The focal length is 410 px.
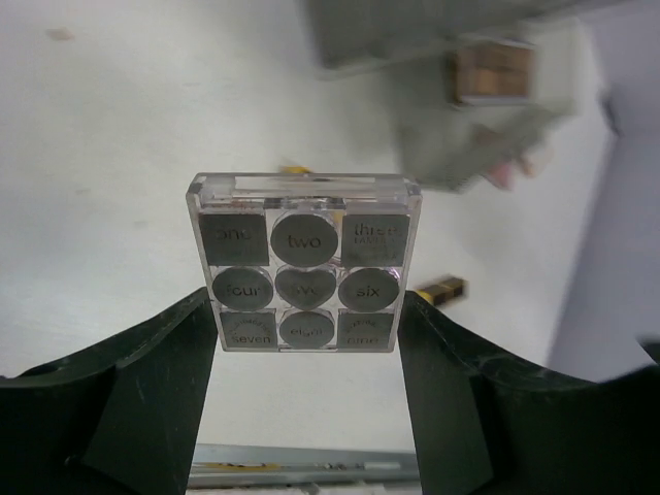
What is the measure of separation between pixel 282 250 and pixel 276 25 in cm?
22.8

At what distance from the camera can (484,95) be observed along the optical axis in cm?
31.4

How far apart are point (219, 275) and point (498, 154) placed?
0.999 ft

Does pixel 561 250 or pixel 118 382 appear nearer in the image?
pixel 118 382

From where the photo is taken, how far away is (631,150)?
2.823 feet

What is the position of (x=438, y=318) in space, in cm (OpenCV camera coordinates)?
(3.2, 1.8, 11.0)

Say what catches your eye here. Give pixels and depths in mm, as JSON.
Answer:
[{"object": "grey square palette", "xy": [305, 263], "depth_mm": 109}]

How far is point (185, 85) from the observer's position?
0.795 feet

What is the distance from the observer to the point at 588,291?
81.3cm

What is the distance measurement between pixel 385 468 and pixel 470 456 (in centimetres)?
44.5

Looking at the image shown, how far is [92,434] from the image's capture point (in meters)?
0.067

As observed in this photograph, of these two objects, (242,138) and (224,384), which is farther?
(224,384)

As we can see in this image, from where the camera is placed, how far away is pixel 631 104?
2.508 ft

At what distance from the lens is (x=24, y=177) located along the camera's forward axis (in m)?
0.201

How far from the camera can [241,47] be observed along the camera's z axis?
0.260 metres

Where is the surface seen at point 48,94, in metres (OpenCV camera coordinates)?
(-0.138, -0.079, 0.201)

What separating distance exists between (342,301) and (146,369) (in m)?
0.056

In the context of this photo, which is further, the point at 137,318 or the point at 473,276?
the point at 473,276
